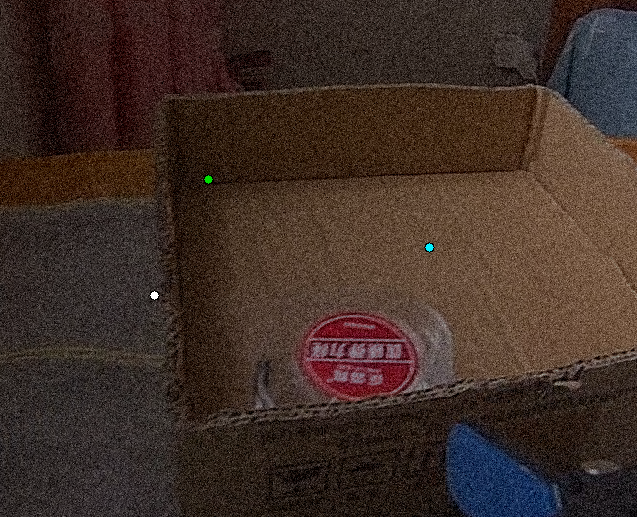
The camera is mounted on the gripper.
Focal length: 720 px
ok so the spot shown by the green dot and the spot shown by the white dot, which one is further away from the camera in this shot It would be the spot shown by the green dot.
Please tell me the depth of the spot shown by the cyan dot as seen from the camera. Estimated at 15.9 inches.
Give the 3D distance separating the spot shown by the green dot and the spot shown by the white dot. The distance is about 3.9 inches.
